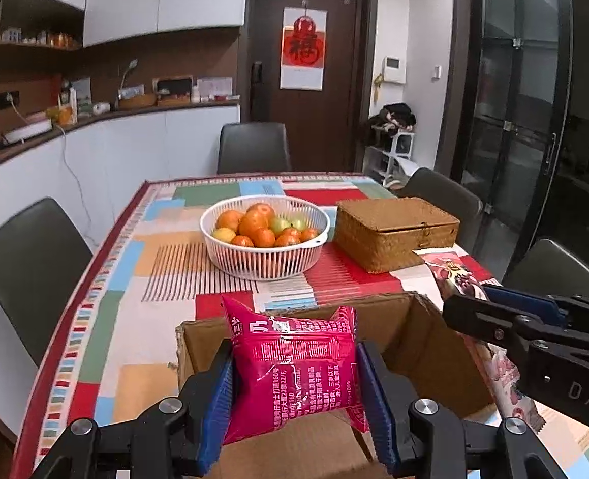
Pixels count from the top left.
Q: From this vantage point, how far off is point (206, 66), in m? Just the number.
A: 1.800
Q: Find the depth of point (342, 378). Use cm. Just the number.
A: 10.0
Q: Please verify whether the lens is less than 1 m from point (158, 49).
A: Nope
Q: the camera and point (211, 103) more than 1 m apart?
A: Yep
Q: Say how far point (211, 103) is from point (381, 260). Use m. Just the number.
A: 1.589
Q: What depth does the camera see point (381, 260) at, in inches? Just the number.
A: 22.6
